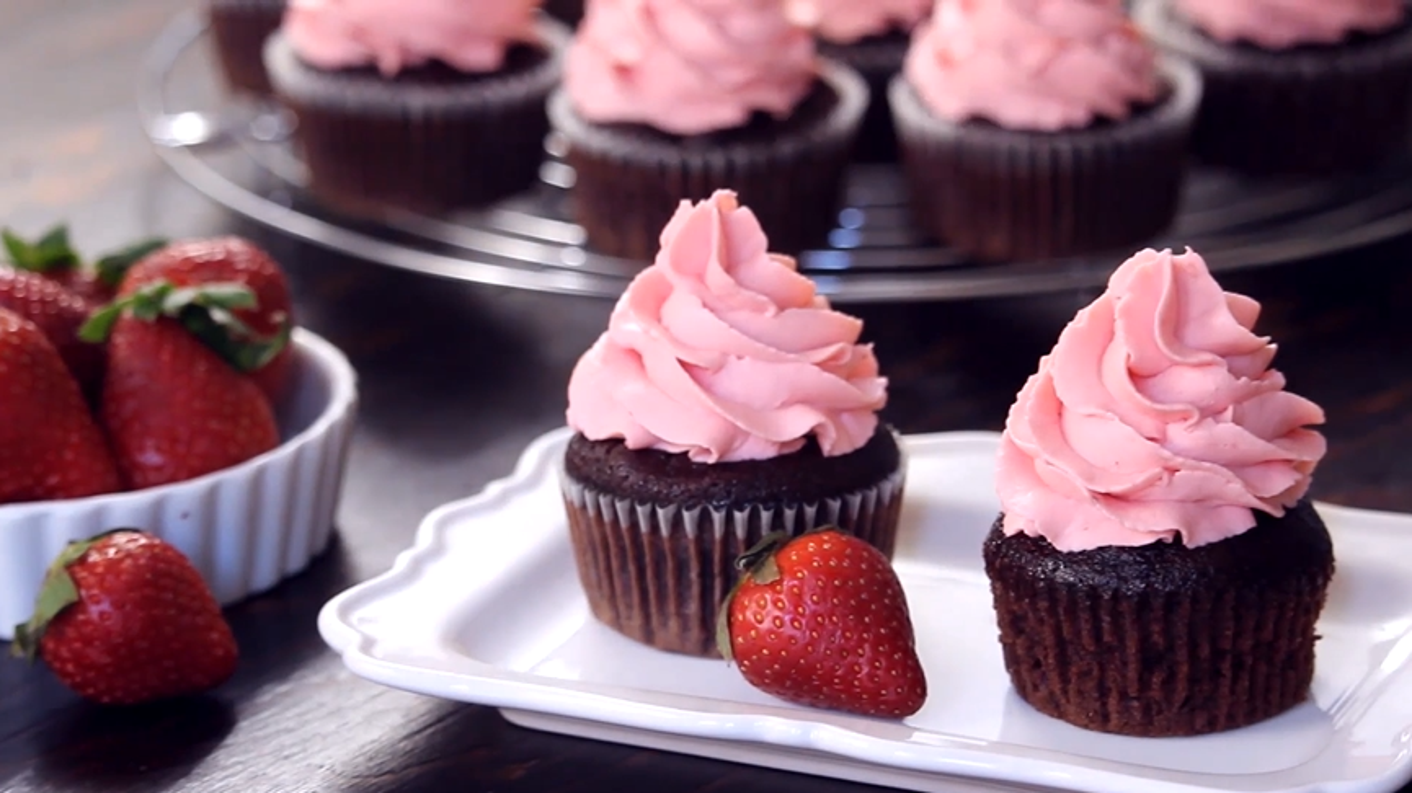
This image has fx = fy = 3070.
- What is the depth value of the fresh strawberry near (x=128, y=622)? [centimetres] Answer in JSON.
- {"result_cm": 60.7}
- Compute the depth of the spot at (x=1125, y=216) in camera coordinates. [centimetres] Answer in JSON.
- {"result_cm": 86.2}
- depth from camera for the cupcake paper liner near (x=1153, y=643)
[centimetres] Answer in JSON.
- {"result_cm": 58.2}
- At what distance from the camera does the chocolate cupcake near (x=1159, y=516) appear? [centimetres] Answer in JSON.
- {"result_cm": 57.4}
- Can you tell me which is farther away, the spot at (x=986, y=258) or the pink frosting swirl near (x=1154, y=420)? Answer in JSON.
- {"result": "spot at (x=986, y=258)"}
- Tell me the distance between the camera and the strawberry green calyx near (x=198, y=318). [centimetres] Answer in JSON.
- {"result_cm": 67.0}
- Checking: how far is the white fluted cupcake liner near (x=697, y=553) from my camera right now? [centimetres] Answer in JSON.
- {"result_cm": 62.8}
